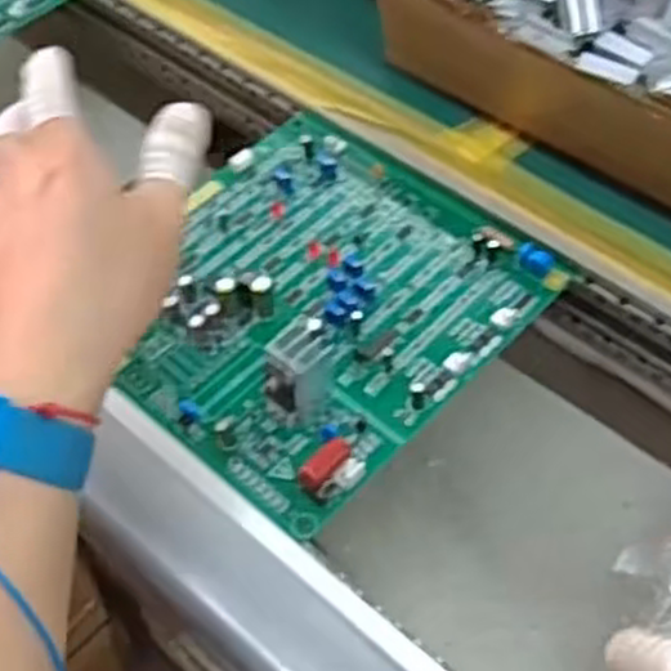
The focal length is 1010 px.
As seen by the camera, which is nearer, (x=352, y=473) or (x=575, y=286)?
(x=352, y=473)

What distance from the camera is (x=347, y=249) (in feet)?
1.592

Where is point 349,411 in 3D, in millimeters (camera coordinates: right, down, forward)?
(6, 32, 431)

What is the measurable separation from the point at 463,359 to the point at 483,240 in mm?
66

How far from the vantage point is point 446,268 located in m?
0.479

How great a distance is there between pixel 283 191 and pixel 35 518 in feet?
0.812

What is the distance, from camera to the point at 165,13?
60.4cm

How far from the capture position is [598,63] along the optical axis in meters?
0.509

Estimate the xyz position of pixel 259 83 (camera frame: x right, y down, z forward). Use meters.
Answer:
(-0.043, -0.143, 0.568)

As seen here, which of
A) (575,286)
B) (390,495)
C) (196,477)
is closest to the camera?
(196,477)

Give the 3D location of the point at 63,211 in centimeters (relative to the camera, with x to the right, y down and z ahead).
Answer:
(-9.4, -4.3, 34.5)

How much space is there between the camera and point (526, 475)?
529 millimetres

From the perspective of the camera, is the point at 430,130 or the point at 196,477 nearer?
the point at 196,477

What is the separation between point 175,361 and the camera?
0.450m

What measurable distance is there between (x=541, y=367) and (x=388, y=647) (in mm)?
243

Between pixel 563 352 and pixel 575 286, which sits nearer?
pixel 575 286

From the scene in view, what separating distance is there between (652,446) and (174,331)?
259 millimetres

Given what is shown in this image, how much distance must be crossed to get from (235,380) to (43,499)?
0.136 meters

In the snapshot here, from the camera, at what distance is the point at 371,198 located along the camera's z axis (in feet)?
1.664

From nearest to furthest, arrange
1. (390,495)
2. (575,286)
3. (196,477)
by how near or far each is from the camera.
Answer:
(196,477)
(575,286)
(390,495)

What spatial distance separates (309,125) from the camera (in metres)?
0.544

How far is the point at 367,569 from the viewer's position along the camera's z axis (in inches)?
19.63
